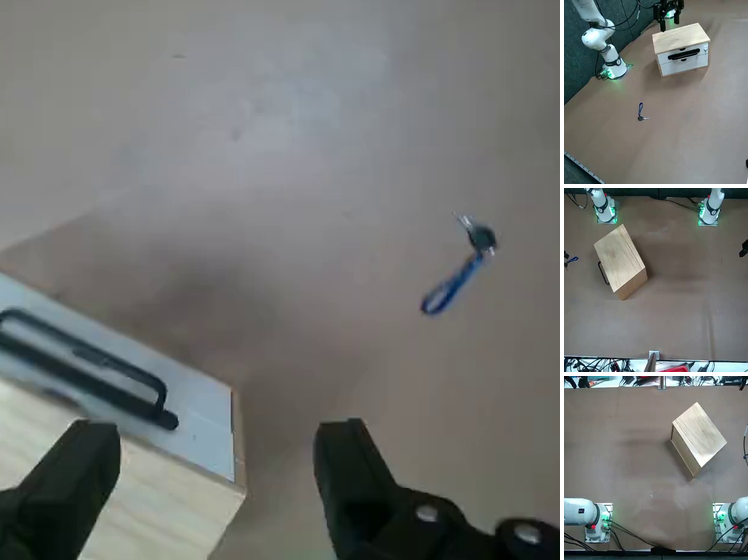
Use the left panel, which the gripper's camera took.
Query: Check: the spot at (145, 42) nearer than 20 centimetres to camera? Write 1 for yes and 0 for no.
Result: 0
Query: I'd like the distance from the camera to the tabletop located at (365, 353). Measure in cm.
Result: 60.0 centimetres.
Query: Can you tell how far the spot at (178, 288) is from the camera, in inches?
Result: 21.9 inches.
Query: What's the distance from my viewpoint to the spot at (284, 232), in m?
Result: 0.556 metres.
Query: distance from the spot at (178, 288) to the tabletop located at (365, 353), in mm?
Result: 250 millimetres.
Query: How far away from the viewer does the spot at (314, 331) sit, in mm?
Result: 587 millimetres.
